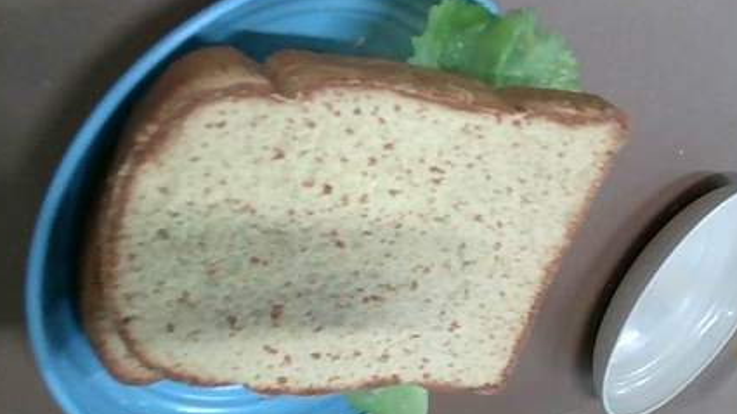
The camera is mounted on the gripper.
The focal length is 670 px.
Depth reading at the speckled brown bread slice? A rough figure will do.

~200 mm

What's the speckled brown bread slice's width? A rough figure will do.

~146 mm

